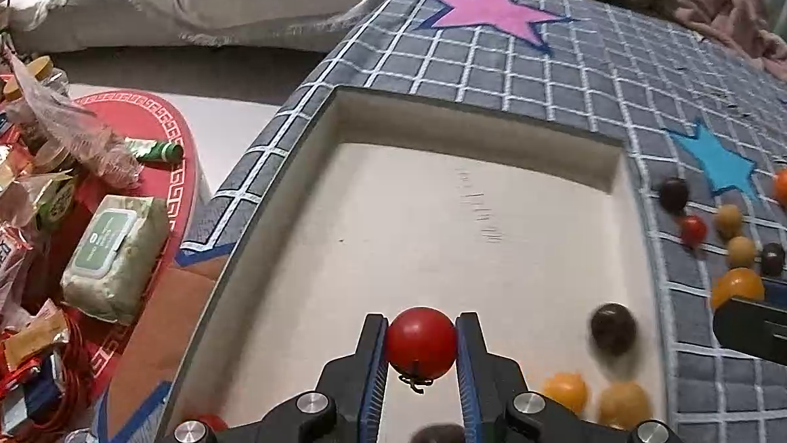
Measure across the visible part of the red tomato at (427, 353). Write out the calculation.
Real size ≈ 2.1 cm
Endpoints: (398, 315), (444, 374)
Apparent size = √((444 - 398)² + (374 - 315)²) = 75 px
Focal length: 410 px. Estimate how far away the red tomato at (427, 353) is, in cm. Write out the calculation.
Depth = focal length × real size / apparent size = 410 × 2.1 / 75 = 11.5 cm
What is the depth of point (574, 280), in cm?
22.1
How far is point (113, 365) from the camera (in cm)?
32.8
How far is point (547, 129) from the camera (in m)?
0.27
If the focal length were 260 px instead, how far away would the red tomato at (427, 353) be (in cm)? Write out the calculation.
Depth = focal length × real size / apparent size = 260 × 2.1 / 75 = 7.3 cm
